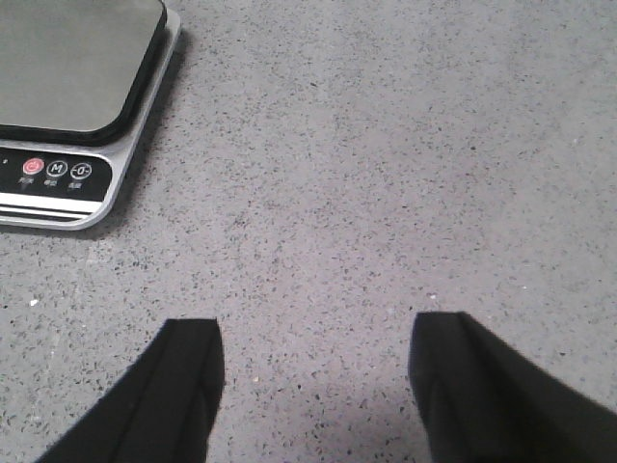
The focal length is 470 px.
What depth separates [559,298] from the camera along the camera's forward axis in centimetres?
27.1

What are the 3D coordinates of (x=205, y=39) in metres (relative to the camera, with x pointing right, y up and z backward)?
(-0.081, 0.147, -0.389)

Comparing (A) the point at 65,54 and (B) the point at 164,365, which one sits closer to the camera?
(B) the point at 164,365

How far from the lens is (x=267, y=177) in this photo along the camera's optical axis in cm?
31.2

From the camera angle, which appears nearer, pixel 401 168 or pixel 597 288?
pixel 597 288

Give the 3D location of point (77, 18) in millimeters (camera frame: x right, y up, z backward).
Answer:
(-161, 143, -339)

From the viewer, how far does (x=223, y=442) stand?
22.5 cm

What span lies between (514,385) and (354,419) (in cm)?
17.0

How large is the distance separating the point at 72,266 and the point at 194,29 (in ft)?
0.739

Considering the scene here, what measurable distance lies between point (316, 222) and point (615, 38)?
12.58 inches

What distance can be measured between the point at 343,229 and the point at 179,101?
6.22 inches

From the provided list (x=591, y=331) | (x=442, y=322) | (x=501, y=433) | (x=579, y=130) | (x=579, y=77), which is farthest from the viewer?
(x=579, y=77)

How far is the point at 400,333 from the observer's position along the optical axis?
0.257 m

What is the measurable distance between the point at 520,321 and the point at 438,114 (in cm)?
16.0

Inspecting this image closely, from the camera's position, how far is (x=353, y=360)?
0.814ft

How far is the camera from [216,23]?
401 millimetres

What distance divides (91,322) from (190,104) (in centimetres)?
16.9

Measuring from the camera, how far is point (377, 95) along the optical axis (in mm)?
359

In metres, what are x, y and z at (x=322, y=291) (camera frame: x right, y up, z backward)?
(0.010, -0.040, -0.269)

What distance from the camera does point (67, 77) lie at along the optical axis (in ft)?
1.007

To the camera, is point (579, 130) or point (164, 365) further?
point (579, 130)

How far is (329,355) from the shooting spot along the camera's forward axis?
0.249 m

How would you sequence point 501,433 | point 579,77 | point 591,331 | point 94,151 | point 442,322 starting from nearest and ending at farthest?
point 501,433, point 442,322, point 591,331, point 94,151, point 579,77
